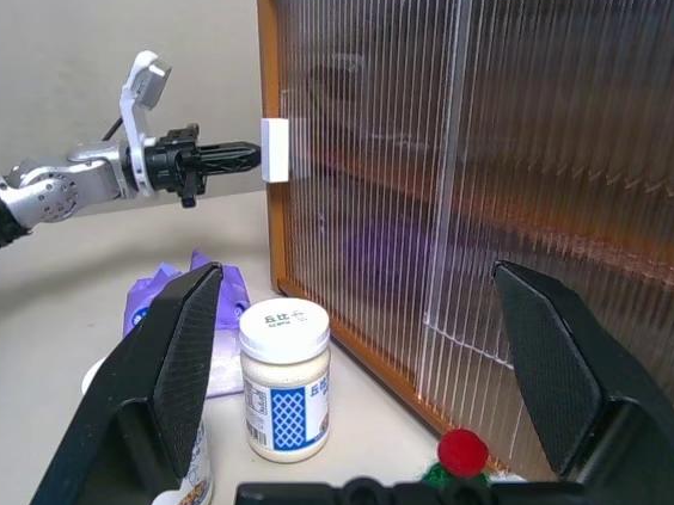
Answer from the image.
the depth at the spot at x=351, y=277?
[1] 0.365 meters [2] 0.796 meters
1
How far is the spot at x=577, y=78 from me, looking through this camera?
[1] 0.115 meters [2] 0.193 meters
2
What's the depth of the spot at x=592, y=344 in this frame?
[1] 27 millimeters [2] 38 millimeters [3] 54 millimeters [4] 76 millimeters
4
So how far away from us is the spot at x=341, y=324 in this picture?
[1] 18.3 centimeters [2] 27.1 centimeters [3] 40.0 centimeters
3
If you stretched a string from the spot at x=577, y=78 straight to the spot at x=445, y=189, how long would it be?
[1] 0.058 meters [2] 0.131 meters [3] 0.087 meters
3
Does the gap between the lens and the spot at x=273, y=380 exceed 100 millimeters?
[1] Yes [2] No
1
